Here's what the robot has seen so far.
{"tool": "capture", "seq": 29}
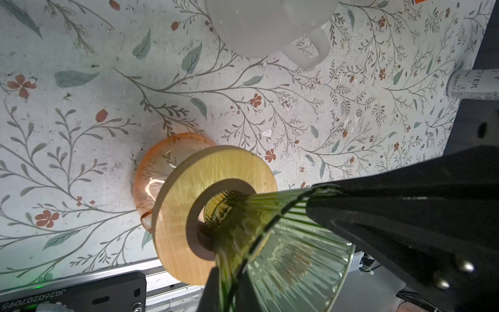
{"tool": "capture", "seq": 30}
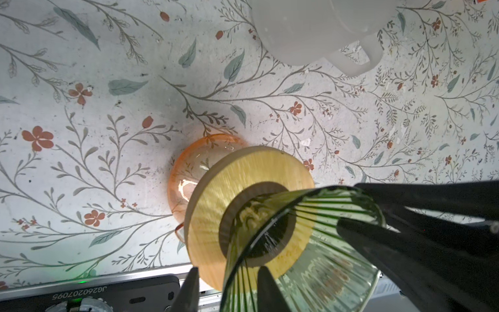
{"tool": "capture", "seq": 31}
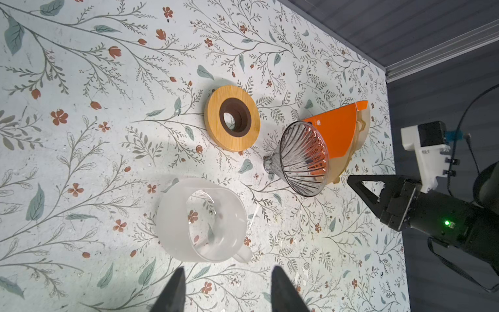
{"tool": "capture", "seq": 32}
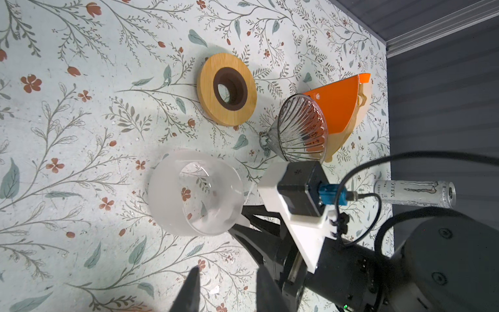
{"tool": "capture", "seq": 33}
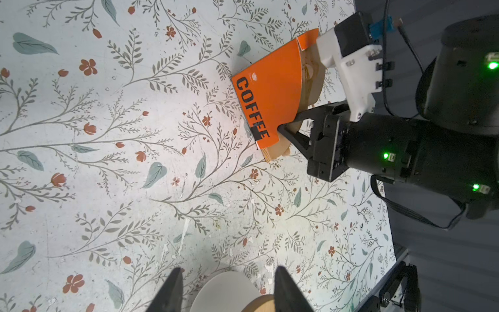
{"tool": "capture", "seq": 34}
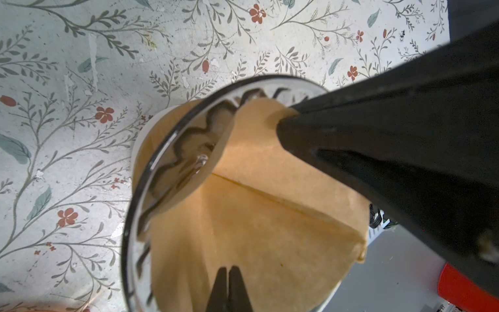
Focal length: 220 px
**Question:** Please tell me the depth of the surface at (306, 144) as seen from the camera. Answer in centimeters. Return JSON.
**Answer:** {"value_cm": 8.4}

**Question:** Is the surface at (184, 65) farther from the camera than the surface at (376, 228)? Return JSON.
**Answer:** {"value": false}

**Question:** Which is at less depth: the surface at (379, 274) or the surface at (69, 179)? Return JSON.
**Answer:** {"value": "surface at (69, 179)"}

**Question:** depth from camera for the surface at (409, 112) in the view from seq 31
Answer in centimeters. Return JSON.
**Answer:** {"value_cm": 78.4}

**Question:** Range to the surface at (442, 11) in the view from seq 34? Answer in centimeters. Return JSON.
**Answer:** {"value_cm": 40.8}

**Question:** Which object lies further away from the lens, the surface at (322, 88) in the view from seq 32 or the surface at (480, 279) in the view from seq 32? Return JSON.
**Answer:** {"value": "surface at (322, 88) in the view from seq 32"}

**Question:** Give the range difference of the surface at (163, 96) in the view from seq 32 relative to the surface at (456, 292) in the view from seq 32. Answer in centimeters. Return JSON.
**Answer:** {"value_cm": 15.3}

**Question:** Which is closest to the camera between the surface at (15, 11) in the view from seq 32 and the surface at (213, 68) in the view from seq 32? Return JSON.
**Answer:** {"value": "surface at (15, 11) in the view from seq 32"}

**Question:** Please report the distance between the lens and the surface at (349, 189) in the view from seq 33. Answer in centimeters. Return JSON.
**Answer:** {"value_cm": 50.6}

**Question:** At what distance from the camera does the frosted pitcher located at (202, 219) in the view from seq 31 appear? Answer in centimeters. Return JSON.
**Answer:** {"value_cm": 32.2}

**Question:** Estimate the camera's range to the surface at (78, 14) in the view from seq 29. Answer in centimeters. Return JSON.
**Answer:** {"value_cm": 15.6}

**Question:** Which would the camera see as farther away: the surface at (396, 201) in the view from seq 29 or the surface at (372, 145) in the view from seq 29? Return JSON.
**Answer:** {"value": "surface at (372, 145) in the view from seq 29"}

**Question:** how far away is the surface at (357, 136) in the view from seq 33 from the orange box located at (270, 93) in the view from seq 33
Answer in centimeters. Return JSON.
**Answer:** {"value_cm": 11.4}

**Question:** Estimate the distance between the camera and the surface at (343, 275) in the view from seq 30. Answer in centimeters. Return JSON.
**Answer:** {"value_cm": 14.5}

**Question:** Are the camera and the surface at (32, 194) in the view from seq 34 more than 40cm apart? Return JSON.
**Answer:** {"value": false}

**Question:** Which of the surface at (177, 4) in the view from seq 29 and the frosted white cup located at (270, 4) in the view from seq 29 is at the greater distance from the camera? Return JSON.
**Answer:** {"value": "surface at (177, 4) in the view from seq 29"}

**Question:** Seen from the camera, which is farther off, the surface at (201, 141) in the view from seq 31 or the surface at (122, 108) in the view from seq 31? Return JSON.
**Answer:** {"value": "surface at (201, 141) in the view from seq 31"}

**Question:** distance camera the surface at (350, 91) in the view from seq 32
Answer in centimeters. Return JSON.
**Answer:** {"value_cm": 38.1}

